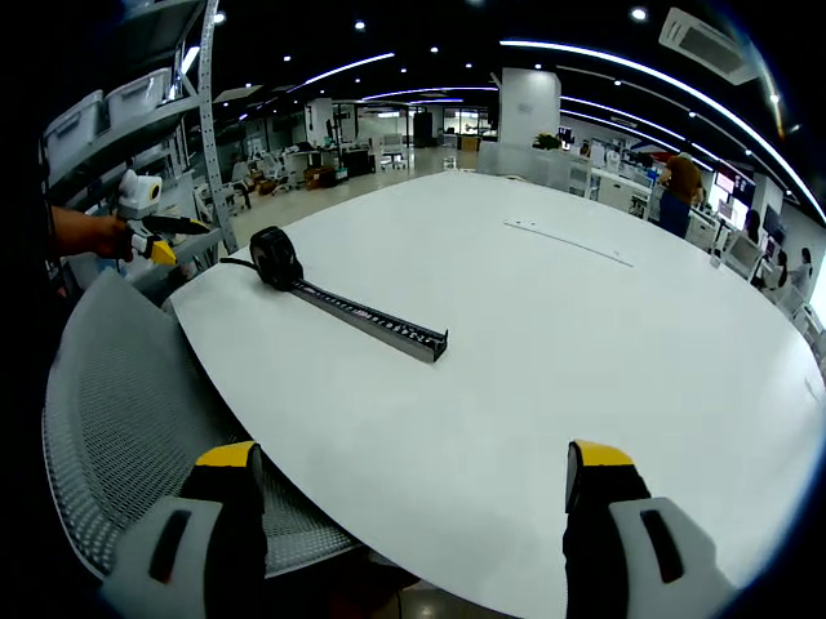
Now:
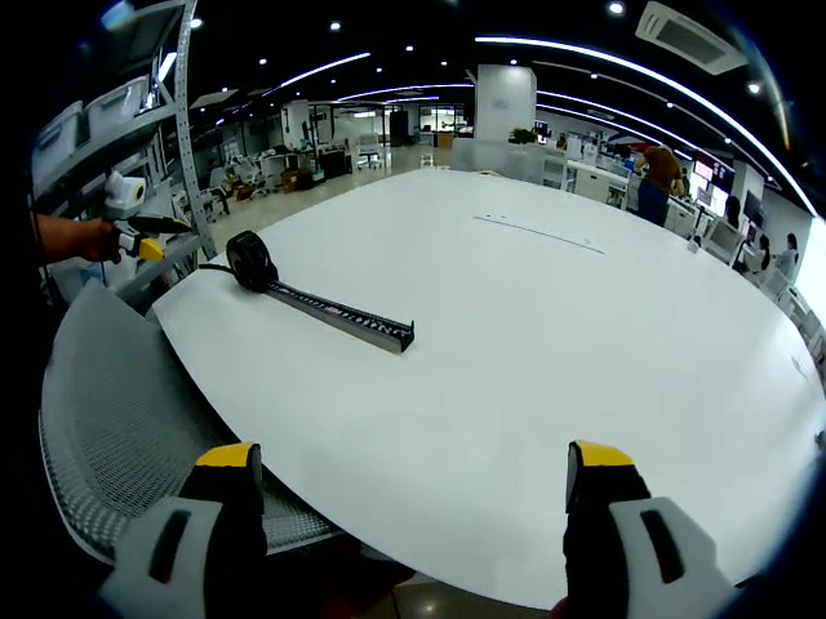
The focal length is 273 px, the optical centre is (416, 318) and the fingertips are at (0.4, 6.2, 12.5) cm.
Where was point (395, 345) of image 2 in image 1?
[428, 354]
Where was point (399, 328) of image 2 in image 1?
[432, 336]
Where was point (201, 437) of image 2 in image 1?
[216, 437]
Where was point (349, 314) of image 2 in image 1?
[379, 318]
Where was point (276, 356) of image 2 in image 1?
[300, 358]
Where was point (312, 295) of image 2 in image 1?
[340, 297]
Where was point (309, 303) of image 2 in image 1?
[336, 305]
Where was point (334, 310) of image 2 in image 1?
[363, 313]
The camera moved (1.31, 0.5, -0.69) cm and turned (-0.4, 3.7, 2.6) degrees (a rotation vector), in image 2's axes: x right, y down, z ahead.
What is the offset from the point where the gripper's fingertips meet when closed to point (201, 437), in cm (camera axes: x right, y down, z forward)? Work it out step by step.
In image 1: (216, 437)
Lens distortion: too large to triangulate
Depth: about 18.0 cm
Right of the camera: about -20.3 cm
Down from the camera: about 11.3 cm
From the fingertips = (right, down, depth) - fingertips = (-20.3, 11.3, 18.0) - (0.4, 6.2, 12.5) = (-20.7, 5.1, 5.5) cm
Between the fingers? no
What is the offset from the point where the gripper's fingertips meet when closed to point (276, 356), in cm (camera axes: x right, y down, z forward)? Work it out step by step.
In image 1: (300, 358)
Lens distortion: small
Corrected for the turn = (300, 358) rotated by (0.4, -3.7, -2.6) degrees = (281, 363)
Shift in y = 363 - 356 = 7 px, too small to triangulate
Depth: about 26.5 cm
Right of the camera: about -15.1 cm
Down from the camera: about 4.1 cm
From the fingertips = (right, down, depth) - fingertips = (-15.1, 4.1, 26.5) - (0.4, 6.2, 12.5) = (-15.5, -2.1, 14.0) cm
Between the fingers? no
